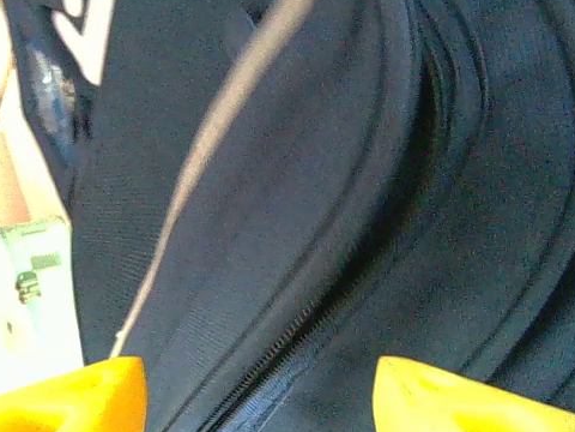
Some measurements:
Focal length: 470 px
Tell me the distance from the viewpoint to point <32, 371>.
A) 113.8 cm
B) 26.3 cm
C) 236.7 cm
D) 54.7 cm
D
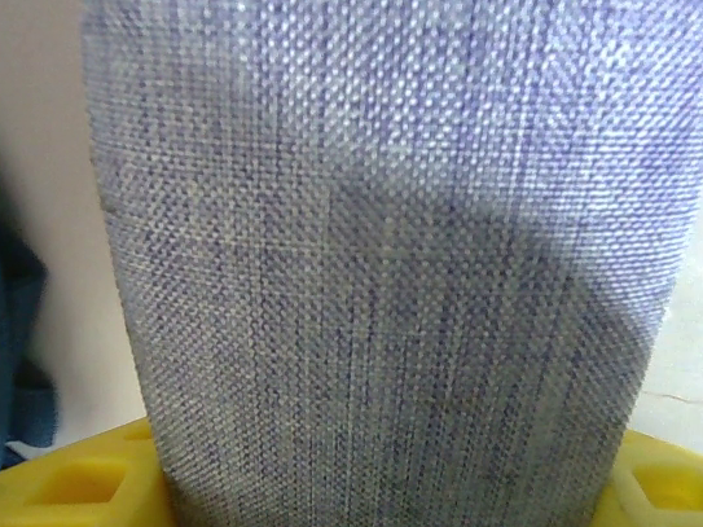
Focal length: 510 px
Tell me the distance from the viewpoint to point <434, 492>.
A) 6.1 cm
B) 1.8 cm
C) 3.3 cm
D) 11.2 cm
A
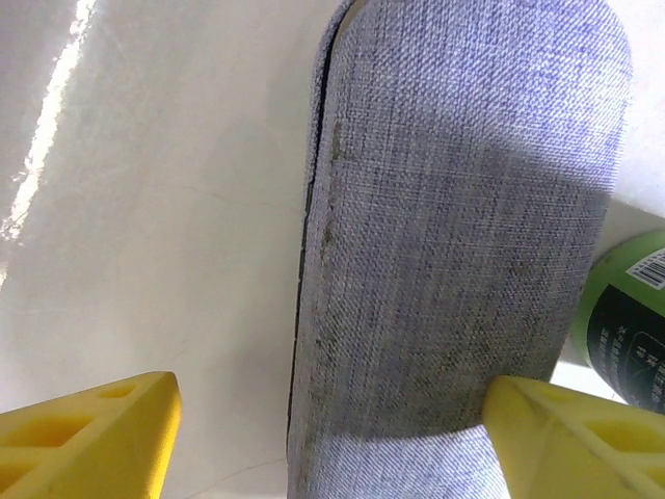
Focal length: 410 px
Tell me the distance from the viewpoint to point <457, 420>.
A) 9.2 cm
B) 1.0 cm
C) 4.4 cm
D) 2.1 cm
A
